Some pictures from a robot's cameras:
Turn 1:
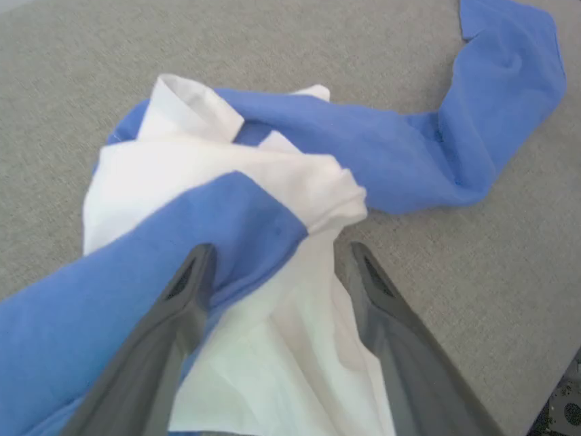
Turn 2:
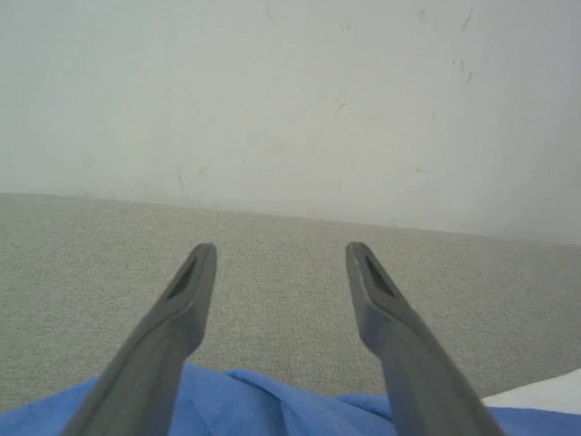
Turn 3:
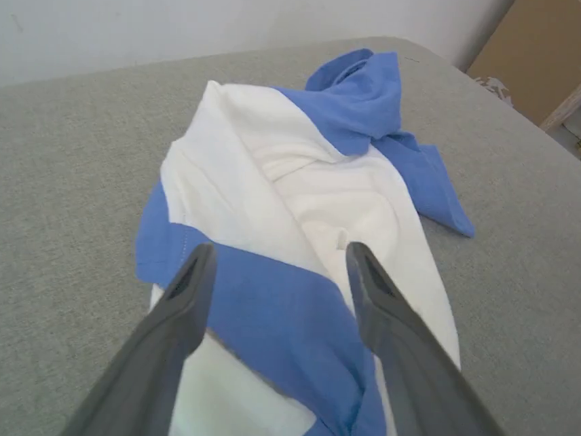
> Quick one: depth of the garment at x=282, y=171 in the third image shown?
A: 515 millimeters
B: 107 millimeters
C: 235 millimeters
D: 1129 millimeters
C
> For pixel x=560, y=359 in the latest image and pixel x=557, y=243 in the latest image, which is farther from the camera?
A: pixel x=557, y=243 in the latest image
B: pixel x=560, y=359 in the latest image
A
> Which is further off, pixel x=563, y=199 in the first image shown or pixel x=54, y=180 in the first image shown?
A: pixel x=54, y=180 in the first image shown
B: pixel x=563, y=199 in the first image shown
B
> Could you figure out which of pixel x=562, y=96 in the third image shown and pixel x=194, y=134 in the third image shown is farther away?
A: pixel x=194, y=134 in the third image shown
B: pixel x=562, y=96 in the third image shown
B
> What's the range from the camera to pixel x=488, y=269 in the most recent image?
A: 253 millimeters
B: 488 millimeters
A
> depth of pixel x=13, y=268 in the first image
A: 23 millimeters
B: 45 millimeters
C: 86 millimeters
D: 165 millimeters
D
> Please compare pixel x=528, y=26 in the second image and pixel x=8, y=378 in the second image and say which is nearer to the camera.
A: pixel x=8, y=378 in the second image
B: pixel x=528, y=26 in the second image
A
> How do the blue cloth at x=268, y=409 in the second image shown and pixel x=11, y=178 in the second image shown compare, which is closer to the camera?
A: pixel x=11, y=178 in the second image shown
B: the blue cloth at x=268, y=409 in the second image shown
B
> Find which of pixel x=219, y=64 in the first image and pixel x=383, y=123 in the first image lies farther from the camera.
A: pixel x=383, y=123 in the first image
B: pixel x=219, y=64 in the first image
B
